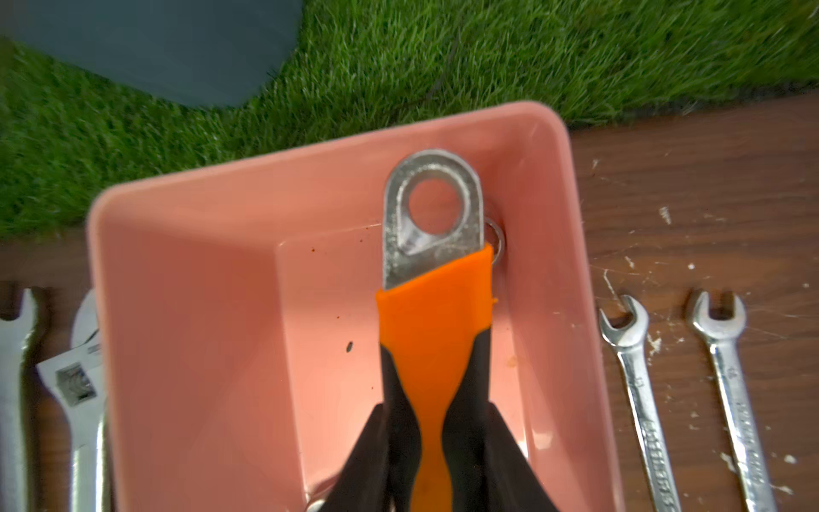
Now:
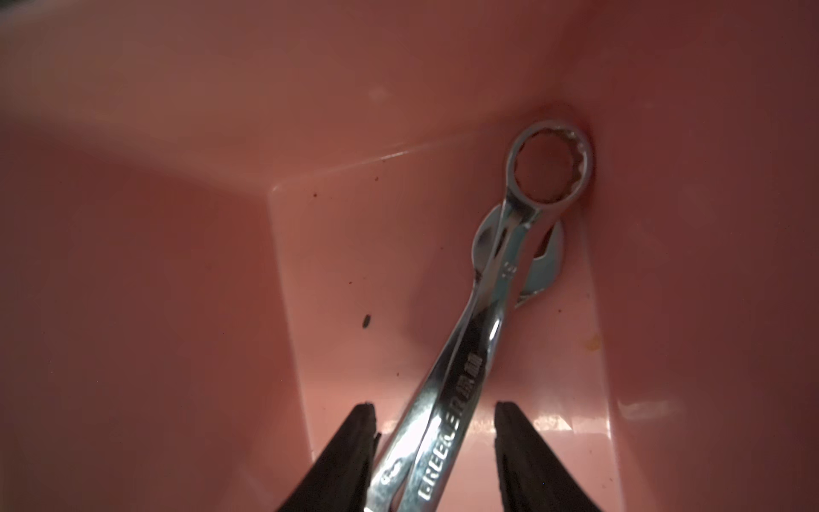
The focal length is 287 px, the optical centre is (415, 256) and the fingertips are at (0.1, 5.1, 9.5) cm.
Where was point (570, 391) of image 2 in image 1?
[497, 398]
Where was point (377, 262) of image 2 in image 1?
[360, 300]
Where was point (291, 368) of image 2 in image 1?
[286, 385]
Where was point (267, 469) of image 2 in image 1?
[270, 481]
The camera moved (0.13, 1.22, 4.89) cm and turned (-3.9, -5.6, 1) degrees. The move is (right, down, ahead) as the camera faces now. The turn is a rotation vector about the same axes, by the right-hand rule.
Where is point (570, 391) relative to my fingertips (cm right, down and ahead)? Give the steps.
Same point in image 1: (497, 398)
Lens distortion: small
With the camera's turn undone = (497, 398) rotated by (3.9, 5.6, -1) degrees = (528, 377)
Disparity in x = 528 - 570 = -42 px
Pixels from centre = 528 - 415 = 113 px
Depth = (focal length · move right - pixels from centre · move ahead) / disparity = (287 · 0.13 - 113 · 4.89) / (-42) = (37.31 - 552.57) / (-42) = -515.26 / (-42) = 12.3 cm
Right of the camera ≈ 6.6 cm
Down from the camera ≈ 5.4 cm
Offset = (right, down, depth) - fingertips = (6.6, 5.4, 12.3) - (0.1, 5.1, 9.5) = (6.5, 0.3, 2.8) cm
Between the fingers? no
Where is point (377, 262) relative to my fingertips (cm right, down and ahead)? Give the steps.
Same point in image 1: (360, 300)
Lens distortion: small, but non-square pixels can throw off triangulation
Depth ≈ 13.7 cm
Right of the camera = (x - centre x) · depth / focal length = (377 - 415) · 13.7 / 287 = -1.8 cm
Down from the camera = (y - centre y) · depth / focal length = (262 - 256) · 13.7 / 287 = 0.3 cm
Offset = (right, down, depth) - fingertips = (-1.8, 0.3, 13.7) - (0.1, 5.1, 9.5) = (-1.9, -4.8, 4.2) cm
Between the fingers? no
